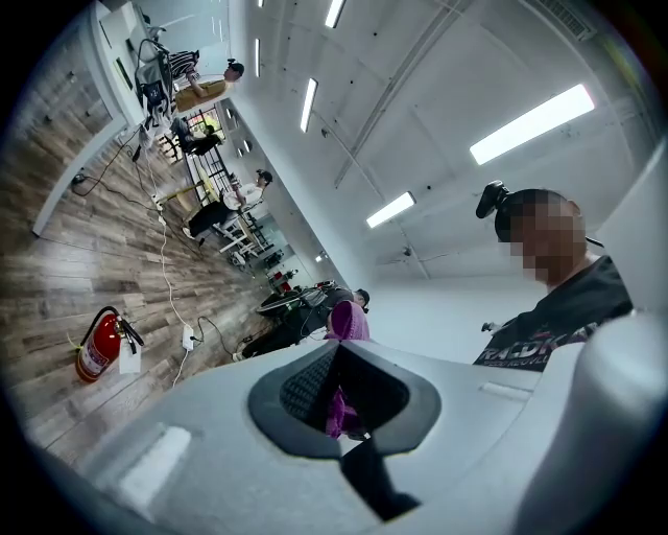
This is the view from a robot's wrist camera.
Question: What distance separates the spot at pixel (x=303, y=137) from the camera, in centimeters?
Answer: About 374.2 cm from the camera.

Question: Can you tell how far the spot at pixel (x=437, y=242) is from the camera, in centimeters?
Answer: Approximately 238.1 cm.

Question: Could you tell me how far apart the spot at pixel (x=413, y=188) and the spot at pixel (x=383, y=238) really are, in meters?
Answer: Roughly 1.429 m.

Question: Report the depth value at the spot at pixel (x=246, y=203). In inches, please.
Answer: I'd estimate 82.0 in.

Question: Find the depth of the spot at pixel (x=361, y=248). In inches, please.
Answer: Roughly 164.6 in.

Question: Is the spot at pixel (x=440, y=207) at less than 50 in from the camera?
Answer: No

